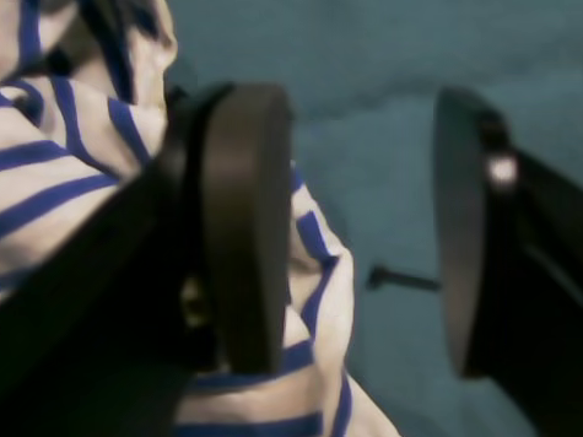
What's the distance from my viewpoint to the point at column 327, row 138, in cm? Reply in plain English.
It's roughly 20.9 centimeters from the lens.

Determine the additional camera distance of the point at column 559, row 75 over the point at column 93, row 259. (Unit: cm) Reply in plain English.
11.7 centimeters farther.

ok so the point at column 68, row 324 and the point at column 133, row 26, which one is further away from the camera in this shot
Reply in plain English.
The point at column 133, row 26 is further away.

